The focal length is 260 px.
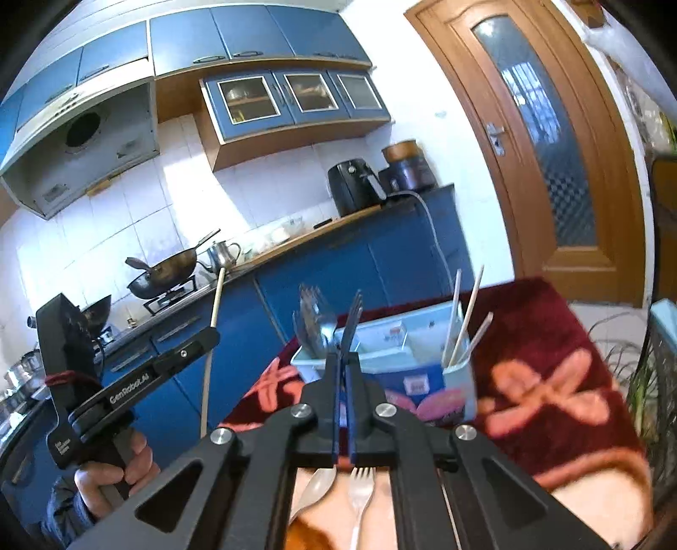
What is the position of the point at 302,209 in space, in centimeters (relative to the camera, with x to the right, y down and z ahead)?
(-20.8, -47.2, 139.6)

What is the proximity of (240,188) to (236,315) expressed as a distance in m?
0.785

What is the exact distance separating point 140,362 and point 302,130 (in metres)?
1.224

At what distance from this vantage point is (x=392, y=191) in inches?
54.04

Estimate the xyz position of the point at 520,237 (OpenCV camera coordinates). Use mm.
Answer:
(993, -311, 1150)

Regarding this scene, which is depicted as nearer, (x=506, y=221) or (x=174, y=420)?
(x=174, y=420)

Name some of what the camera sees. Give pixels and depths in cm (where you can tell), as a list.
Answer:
- fork (352,320)
- blue organizer (381,339): 29.2 cm

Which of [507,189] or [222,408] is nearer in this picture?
[222,408]

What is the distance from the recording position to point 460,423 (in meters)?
0.229

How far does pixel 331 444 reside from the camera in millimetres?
71

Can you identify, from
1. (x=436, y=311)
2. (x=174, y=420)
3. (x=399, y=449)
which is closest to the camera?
(x=399, y=449)

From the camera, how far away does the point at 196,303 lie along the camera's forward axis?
26.55 inches

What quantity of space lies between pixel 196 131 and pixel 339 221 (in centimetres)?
97.5

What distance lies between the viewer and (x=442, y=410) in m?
0.221

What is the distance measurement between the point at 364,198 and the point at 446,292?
26.14 inches

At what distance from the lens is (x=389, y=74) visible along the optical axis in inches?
46.32

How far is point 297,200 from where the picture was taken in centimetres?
137.7

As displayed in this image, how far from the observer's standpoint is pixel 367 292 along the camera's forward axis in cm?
102.2
